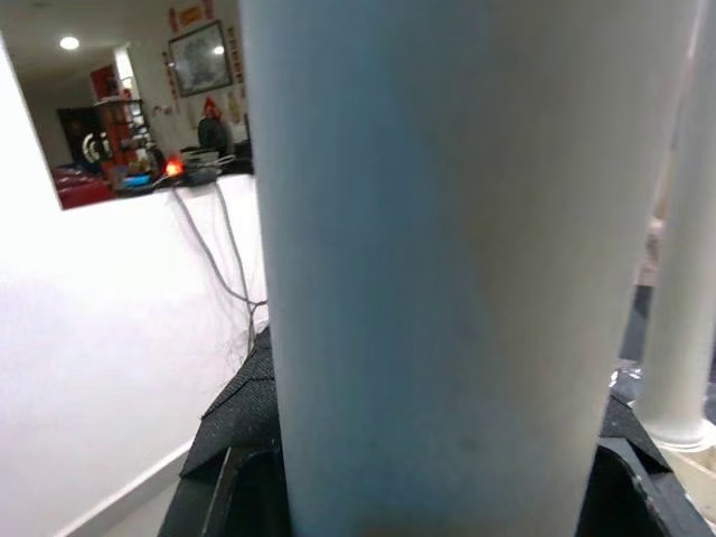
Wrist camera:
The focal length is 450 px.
Say the depth of the surface at (404, 355). Answer in m.
about 0.051 m
How distant is the surface at (629, 455) from the leg at (448, 257)? Answer in m.
about 0.043 m
Does the leg at (448, 257) sit beyond the 0.09 m mark from the camera?
nope
